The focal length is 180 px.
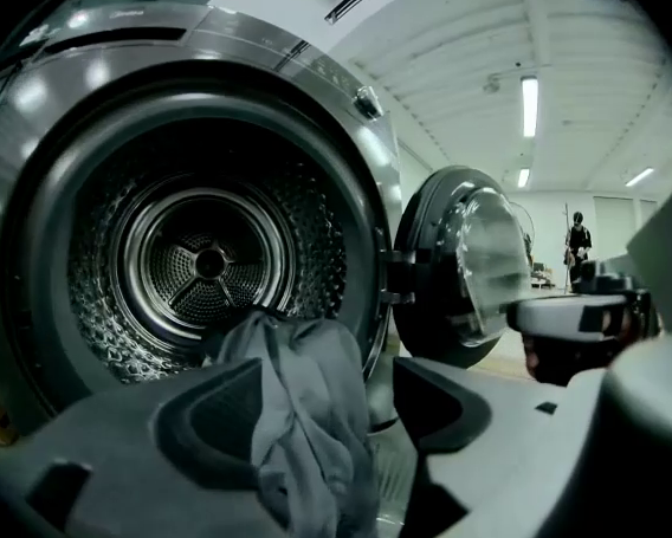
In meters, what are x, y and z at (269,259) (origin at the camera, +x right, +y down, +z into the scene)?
(-0.243, -0.035, 0.624)

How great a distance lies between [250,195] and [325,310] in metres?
0.451

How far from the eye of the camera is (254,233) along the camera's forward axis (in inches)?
23.23

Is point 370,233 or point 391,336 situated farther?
point 391,336

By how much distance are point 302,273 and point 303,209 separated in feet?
0.756

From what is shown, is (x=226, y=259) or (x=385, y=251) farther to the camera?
(x=226, y=259)

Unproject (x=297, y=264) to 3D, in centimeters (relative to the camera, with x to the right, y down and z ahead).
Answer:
(-14.3, -1.8, 65.4)

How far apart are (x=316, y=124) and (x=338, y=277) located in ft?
1.190

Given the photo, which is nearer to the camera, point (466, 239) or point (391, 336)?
point (466, 239)

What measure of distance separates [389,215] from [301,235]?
1.258 feet

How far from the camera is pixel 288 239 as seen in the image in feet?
2.089

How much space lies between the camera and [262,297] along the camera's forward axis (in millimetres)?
609

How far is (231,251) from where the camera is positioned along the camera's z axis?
53.6cm

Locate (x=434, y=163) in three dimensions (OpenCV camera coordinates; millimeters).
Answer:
(2003, -2136, 3078)

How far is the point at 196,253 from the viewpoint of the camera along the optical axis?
459 mm

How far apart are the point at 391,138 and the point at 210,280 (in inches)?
24.14

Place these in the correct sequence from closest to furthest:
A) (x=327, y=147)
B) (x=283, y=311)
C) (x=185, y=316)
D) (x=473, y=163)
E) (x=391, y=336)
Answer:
1. (x=327, y=147)
2. (x=391, y=336)
3. (x=185, y=316)
4. (x=283, y=311)
5. (x=473, y=163)

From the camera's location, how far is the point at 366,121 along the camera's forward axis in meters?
0.233

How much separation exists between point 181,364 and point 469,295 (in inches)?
27.36

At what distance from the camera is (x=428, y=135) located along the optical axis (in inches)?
97.49

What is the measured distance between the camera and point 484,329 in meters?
0.239

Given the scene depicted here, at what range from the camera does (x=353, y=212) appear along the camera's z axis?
0.249 meters

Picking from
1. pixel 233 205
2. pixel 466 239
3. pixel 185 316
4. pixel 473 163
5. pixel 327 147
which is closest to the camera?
pixel 327 147
